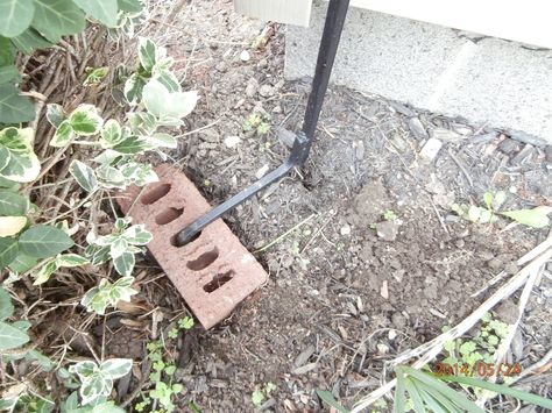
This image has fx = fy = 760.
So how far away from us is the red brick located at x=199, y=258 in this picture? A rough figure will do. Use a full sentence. Along the camera's viewing axis, the red brick located at x=199, y=258 is 986 mm out.
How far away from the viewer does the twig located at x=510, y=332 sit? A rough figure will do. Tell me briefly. The depth of the twig located at x=510, y=332 is 921 mm.
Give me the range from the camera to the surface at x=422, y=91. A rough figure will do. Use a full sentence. The estimated depth of the surface at x=422, y=91 from the camera is 1041 mm.
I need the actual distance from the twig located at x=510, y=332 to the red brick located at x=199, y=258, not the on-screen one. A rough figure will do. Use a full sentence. The distance from the twig located at x=510, y=332 to the red brick located at x=199, y=258 is 400 mm.
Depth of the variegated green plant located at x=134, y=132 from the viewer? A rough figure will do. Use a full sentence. The camera is separated from the variegated green plant located at x=134, y=132 by 783 mm.
